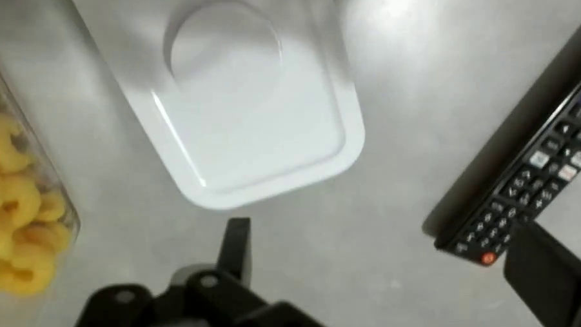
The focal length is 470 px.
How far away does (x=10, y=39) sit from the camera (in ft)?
0.814

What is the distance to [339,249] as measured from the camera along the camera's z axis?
1.142 ft

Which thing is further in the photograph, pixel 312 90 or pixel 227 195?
pixel 227 195

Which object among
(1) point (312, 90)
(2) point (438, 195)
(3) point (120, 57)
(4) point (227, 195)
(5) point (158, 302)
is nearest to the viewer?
(5) point (158, 302)

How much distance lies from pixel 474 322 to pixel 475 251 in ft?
0.381

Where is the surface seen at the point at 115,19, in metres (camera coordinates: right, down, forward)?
(-0.084, -0.069, 0.232)

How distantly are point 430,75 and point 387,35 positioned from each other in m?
0.038

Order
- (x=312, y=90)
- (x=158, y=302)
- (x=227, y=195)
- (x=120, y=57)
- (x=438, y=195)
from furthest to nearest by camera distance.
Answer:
(x=438, y=195), (x=227, y=195), (x=312, y=90), (x=120, y=57), (x=158, y=302)

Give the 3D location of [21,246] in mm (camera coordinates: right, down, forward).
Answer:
(-143, 44, 252)

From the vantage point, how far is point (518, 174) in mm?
296

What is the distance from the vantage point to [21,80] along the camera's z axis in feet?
0.854

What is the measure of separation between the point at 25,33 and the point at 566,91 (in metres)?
0.300

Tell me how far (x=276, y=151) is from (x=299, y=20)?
0.269 feet

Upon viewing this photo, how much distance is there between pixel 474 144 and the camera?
0.309m

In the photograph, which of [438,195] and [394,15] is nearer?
[394,15]

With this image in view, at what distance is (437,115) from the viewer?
29.4 cm

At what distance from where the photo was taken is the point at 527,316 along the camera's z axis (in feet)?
1.348

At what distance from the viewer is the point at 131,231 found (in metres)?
0.322

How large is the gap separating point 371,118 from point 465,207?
0.318 ft

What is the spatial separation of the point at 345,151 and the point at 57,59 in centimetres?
16.9

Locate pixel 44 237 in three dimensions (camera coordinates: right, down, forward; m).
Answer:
(-0.139, 0.042, 0.268)

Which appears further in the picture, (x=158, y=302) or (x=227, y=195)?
(x=227, y=195)

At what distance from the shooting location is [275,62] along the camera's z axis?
0.864 ft
